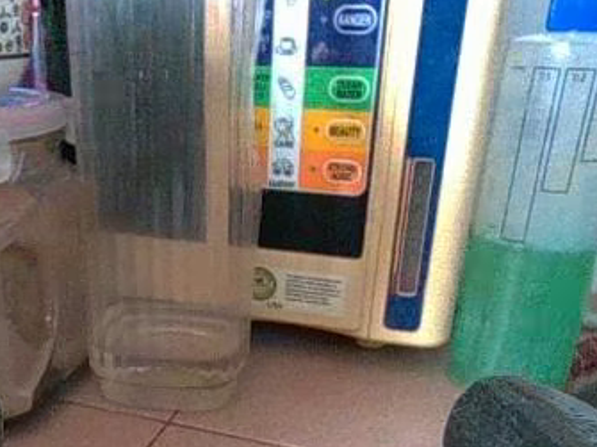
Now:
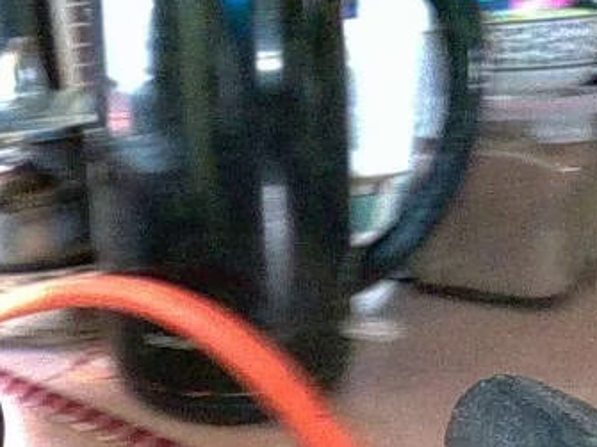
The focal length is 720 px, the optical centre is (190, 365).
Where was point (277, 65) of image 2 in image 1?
out of view
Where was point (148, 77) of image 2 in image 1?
out of view
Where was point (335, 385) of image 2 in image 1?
out of view
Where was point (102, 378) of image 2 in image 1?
out of view
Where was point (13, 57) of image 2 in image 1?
out of view
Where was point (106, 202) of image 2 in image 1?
out of view
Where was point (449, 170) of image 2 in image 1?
out of view
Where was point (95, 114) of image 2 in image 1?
out of view
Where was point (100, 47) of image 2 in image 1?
out of view
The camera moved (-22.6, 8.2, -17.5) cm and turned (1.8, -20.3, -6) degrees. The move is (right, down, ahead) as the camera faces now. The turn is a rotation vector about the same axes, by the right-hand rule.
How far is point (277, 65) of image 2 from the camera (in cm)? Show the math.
In image 1: out of view, so can't triangulate
Depth by eye: about 34.3 cm
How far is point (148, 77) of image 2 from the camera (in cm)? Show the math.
In image 1: out of view, so can't triangulate
Depth by eye: about 34.8 cm
